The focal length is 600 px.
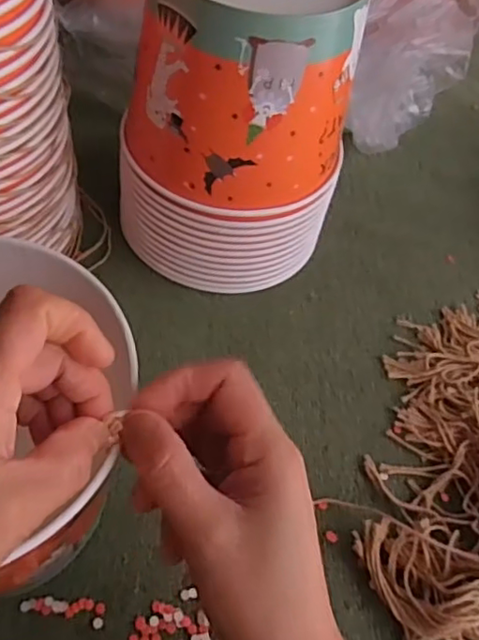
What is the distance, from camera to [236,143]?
0.361 metres

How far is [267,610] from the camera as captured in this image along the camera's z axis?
23.5 cm

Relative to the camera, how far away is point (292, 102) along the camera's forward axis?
34.5 cm

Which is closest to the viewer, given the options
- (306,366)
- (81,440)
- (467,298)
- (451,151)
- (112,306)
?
(81,440)

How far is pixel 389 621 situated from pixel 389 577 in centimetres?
2.2

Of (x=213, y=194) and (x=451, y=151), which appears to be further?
(x=451, y=151)

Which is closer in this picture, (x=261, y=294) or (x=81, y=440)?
(x=81, y=440)

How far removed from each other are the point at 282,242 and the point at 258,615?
0.263 meters

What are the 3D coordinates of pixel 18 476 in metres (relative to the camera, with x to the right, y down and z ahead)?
(-0.074, 0.052, 0.204)

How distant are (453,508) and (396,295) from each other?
16.6 cm

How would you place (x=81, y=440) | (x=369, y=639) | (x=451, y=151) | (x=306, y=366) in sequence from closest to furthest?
(x=81, y=440)
(x=369, y=639)
(x=306, y=366)
(x=451, y=151)

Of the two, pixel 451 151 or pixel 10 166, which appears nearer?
pixel 10 166

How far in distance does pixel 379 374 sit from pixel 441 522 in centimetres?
10.5

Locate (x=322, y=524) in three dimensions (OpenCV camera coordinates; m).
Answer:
(0.050, 0.123, 0.390)

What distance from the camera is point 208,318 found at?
0.463m

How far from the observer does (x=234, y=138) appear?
1.176 ft

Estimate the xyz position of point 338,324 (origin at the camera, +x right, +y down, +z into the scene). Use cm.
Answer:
(7.5, 0.2, 47.2)

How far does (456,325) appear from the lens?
47.9 cm

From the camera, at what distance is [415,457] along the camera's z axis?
421 millimetres

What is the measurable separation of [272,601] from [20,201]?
288 mm

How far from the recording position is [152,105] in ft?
1.211

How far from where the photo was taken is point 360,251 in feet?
1.695

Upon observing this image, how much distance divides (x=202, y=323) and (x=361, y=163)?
0.242 metres
